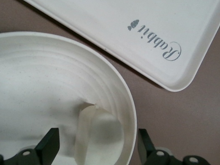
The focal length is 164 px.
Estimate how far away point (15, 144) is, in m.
0.153
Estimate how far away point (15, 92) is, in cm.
14.5
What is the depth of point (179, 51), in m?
0.218
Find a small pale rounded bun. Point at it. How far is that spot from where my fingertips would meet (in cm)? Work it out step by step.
Where the fingertips would meet: at (98, 140), depth: about 16.4 cm
Small pale rounded bun: at (98, 142), depth: about 14.7 cm
Forward = object depth - fingertip depth = 14.7 - 16.4 = -1.7 cm
Right of the fingertips: about 0.1 cm
Down from the fingertips: about -0.5 cm
Distance = sqrt(forward^2 + right^2 + down^2) = sqrt((-1.7)^2 + 0.1^2 + (-0.5)^2) = 1.8 cm
